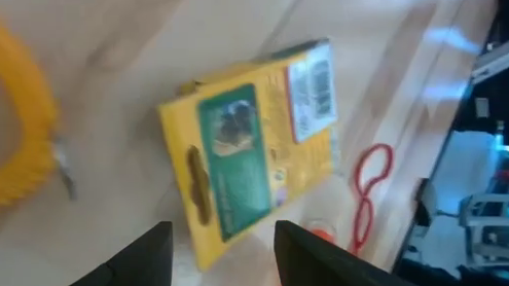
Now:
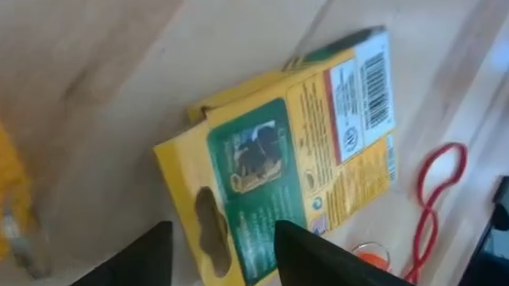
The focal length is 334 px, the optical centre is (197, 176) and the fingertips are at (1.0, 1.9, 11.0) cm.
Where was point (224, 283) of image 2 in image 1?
[206, 232]
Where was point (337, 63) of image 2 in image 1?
[294, 62]
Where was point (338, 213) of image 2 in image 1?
[295, 186]
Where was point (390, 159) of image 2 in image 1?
[333, 147]
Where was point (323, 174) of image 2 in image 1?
[283, 151]
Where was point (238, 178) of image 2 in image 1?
[218, 143]
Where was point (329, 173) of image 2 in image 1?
[288, 150]
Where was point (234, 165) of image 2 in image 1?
[216, 132]
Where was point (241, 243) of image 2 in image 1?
[220, 201]
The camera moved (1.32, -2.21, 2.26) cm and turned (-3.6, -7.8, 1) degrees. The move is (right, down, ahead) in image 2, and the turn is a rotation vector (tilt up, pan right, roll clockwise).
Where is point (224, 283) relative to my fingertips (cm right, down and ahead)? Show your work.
Same point in image 1: (206, 232)
Lens distortion: small
Without the rotation = (206, 232) rotated by (3.6, 7.8, -1) degrees = (252, 211)
Disparity in y = 211 - 283 = -72 px
Pixels from centre = 211 - 176 = 35 px
Depth = (focal length × move down - pixels from centre × move ahead) / disparity = (334 × (-2.21) - 35 × 2.26) / (-72) = (-738.14 - 79.1) / (-72) = -817.24 / (-72) = 11.4 cm
Right of the camera = (x - centre x) × depth / focal length = (224 - 197) × 11.4 / 334 = 0.9 cm
Down from the camera = (y - centre y) × depth / focal length = (283 - 176) × 11.4 / 334 = 3.7 cm
From the fingertips = (right, down, depth) - fingertips = (0.9, 3.7, 11.4) - (1.0, 1.9, 11.0) = (-0.1, 1.8, 0.4) cm
Between the fingers? maybe
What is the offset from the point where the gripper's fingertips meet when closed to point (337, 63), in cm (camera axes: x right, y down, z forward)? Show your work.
Same point in image 1: (294, 62)
Lens distortion: small
Without the rotation = (294, 62) rotated by (3.6, 7.8, -1) degrees = (346, 29)
Disparity in y = 29 - 63 = -34 px
Pixels from centre = 29 - 176 = -147 px
Depth = (focal length × move down - pixels from centre × move ahead) / disparity = (334 × (-2.21) - (-147) × 2.26) / (-34) = (-738.14 - (-332.22)) / (-34) = -405.92 / (-34) = 11.9 cm
Right of the camera = (x - centre x) × depth / focal length = (337 - 197) × 11.9 / 334 = 5.0 cm
Down from the camera = (y - centre y) × depth / focal length = (63 - 176) × 11.9 / 334 = -4.0 cm
From the fingertips = (right, down, depth) - fingertips = (5.0, -4.0, 11.9) - (1.0, 1.9, 11.0) = (4.0, -5.9, 0.9) cm
Between the fingers? no
